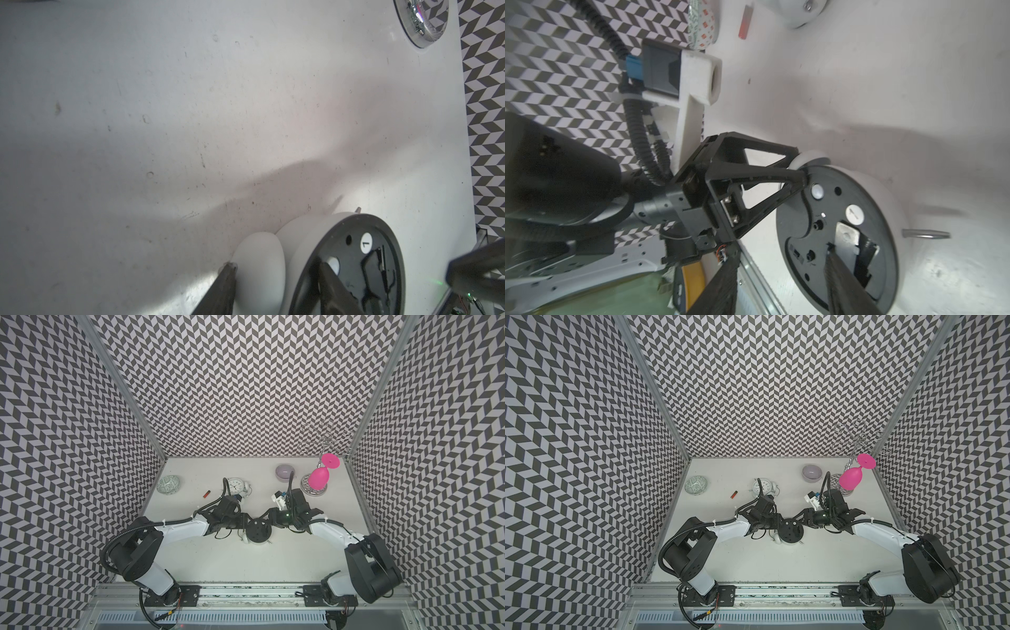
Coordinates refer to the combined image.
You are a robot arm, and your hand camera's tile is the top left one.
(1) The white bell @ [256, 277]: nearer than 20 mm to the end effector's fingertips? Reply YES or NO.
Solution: YES
